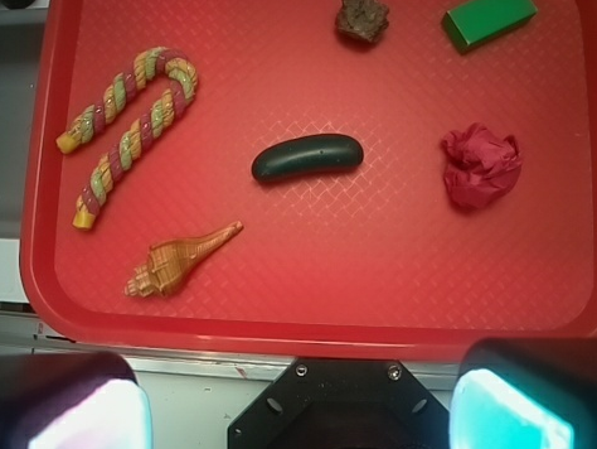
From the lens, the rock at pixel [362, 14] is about 0.284 m away.
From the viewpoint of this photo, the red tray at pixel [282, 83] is 0.297 m away.
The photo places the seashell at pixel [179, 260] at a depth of 0.264 m.
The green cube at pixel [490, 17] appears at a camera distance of 0.288 m.
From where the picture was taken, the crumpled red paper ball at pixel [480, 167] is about 0.258 m away.
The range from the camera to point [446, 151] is 0.290 m.
